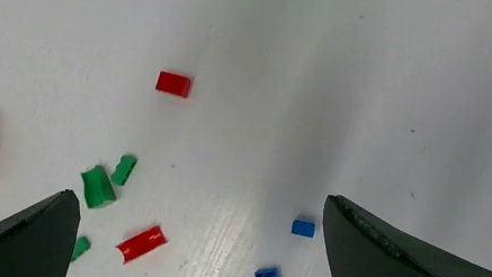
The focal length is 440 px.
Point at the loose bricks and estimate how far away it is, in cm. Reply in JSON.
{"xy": [173, 83], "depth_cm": 35.0}
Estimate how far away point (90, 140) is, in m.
0.371
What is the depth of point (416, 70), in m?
0.319
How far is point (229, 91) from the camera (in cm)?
34.9
